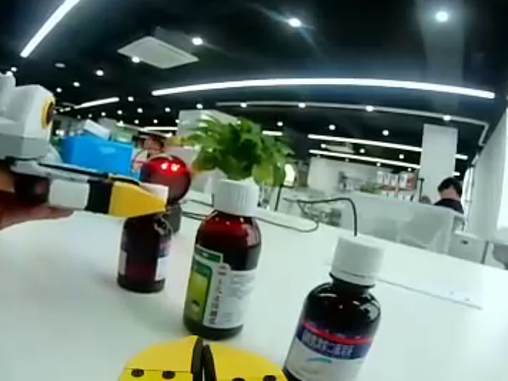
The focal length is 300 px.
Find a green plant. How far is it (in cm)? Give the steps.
Position in the image: (239, 150)
Endpoints: (190, 136), (286, 161)
Apparent size = sqrt((286 - 190)**2 + (161 - 136)**2) = 99 px
Actual size ~ 32.6 cm
Distance = focal length * actual size / apparent size = 300 * 32.6 / 99 = 98.8 cm
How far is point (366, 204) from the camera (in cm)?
113.9
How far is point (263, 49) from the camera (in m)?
3.61
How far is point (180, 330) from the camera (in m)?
0.21
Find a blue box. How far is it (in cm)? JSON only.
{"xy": [90, 151], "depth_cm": 70.0}
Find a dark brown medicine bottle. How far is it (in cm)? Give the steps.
Position in the image: (226, 250)
Endpoints: (194, 254), (256, 265)
Apparent size = sqrt((256 - 194)**2 + (265 - 254)**2) = 63 px
Actual size ~ 4.3 cm
Distance = focal length * actual size / apparent size = 300 * 4.3 / 63 = 20.5 cm
